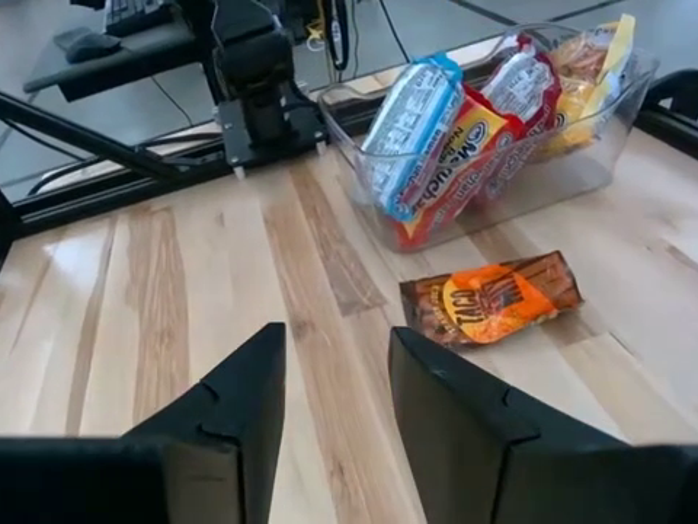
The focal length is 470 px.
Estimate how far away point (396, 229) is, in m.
0.418
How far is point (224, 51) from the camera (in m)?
0.507
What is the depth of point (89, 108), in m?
1.035
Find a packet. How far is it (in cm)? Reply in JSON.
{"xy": [471, 306], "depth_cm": 36.2}
